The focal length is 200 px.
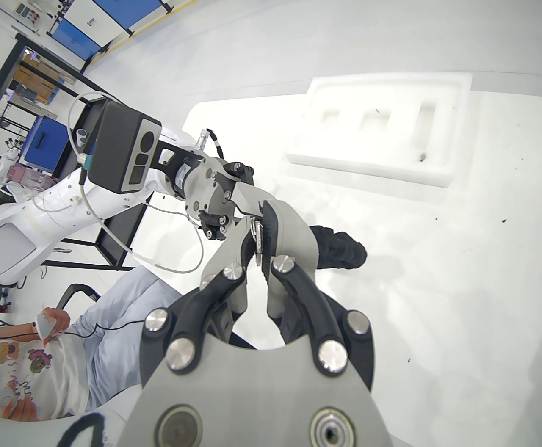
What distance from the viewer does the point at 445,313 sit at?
28.4 centimetres

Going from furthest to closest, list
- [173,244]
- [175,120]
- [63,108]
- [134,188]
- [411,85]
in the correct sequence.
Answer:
[63,108] > [175,120] > [173,244] > [411,85] > [134,188]

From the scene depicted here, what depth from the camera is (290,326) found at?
8.1 cm

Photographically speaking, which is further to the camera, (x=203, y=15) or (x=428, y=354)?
(x=203, y=15)

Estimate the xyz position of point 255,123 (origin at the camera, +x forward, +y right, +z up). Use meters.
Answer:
(0.566, -0.022, 0.257)

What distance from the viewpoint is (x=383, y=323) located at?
319mm

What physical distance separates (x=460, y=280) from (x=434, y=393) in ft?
0.563

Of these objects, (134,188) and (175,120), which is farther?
(175,120)

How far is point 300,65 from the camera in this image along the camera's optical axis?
1332 millimetres

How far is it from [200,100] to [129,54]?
2.730 m

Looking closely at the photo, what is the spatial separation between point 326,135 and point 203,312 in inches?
17.13

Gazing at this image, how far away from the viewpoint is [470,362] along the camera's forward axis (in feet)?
0.827

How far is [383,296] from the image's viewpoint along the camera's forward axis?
33.0 cm

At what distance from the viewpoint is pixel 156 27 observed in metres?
2.905

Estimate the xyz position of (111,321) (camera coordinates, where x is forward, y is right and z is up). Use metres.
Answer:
(0.697, -0.548, -0.387)

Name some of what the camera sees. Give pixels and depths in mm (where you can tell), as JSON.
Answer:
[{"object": "black cable", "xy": [338, 252]}, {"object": "key", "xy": [255, 237], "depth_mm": 112}]

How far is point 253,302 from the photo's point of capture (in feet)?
1.432

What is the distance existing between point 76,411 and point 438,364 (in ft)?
3.200
